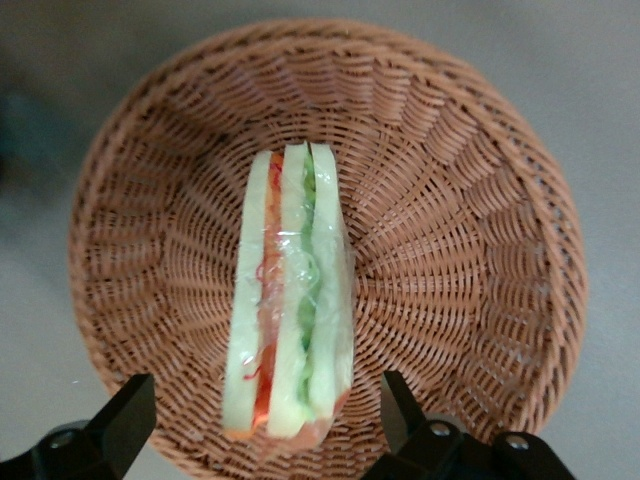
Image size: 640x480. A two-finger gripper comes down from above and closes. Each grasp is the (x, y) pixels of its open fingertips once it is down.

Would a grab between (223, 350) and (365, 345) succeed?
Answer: Yes

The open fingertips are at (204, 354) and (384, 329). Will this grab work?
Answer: Yes

